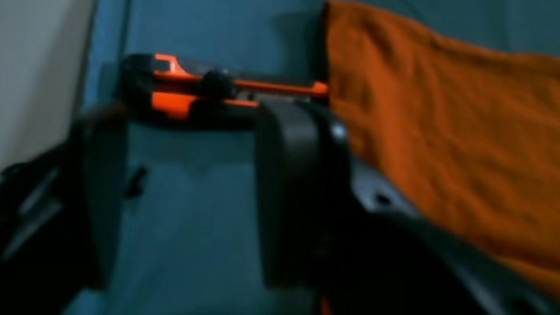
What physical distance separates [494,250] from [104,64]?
27.8cm

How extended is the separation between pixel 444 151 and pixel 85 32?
10.05 inches

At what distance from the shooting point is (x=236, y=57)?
306mm

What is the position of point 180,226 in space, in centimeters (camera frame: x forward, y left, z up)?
(25.8, 6.1, -4.2)

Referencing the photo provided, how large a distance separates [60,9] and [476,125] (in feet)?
0.979

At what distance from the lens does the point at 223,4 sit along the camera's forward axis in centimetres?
31.7

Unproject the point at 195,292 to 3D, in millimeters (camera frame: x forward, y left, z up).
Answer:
(248, 50, -78)

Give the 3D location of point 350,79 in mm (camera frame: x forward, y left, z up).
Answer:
(303, -44, 51)

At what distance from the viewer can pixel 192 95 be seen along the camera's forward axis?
10.69 inches

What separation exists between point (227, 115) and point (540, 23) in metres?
0.268

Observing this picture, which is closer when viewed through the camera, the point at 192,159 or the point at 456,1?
the point at 192,159

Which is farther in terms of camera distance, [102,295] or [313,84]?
[313,84]

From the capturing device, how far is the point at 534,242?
0.310 metres

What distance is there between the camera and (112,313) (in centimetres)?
23.1

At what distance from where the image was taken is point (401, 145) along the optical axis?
12.08 inches

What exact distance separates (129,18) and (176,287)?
0.600 feet

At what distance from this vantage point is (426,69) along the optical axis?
336 mm

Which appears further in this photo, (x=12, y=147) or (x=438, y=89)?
(x=438, y=89)

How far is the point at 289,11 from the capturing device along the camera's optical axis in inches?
12.96

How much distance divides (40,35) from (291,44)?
0.565ft

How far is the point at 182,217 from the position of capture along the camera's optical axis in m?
0.260
